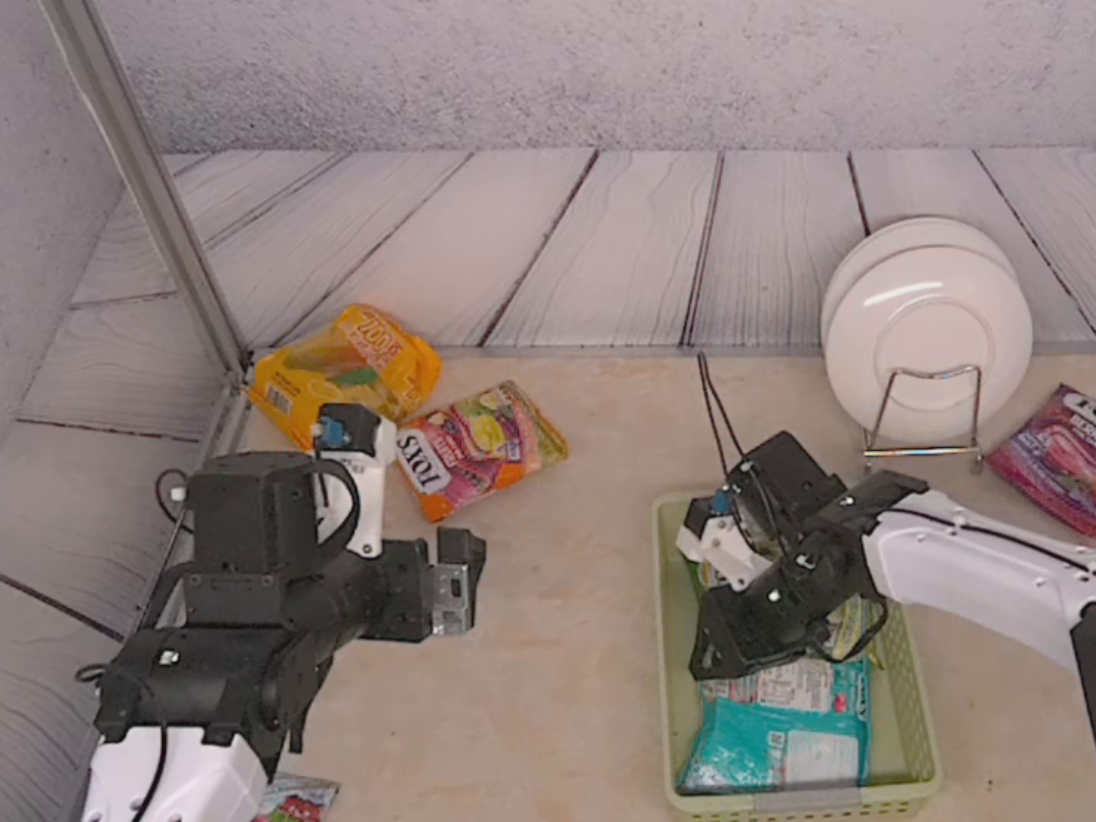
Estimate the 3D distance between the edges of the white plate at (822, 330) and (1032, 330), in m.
0.20
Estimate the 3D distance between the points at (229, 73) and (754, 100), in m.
0.48
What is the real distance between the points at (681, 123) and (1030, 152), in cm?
33.6
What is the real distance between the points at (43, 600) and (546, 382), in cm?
51.3
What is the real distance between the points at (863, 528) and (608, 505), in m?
0.44
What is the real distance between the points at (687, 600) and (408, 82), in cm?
53.7
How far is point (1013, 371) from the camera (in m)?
1.08
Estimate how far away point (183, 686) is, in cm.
51.6
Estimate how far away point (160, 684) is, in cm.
51.7
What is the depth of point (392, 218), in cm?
113.6
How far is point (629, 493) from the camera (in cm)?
111.9
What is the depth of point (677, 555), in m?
0.93
